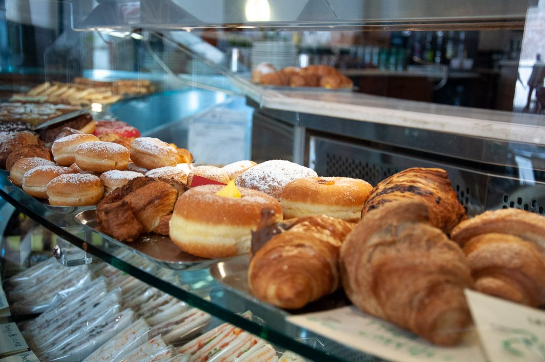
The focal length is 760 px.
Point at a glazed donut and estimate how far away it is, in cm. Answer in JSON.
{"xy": [218, 221], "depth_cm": 68.4}
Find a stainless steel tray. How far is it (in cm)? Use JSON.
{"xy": [150, 246], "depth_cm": 73.4}
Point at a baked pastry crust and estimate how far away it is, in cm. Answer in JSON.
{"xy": [422, 192], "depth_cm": 68.5}
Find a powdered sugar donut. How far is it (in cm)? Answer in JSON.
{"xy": [325, 197], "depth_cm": 74.7}
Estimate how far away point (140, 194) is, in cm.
78.1
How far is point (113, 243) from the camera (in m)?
0.739
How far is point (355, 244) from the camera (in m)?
0.592
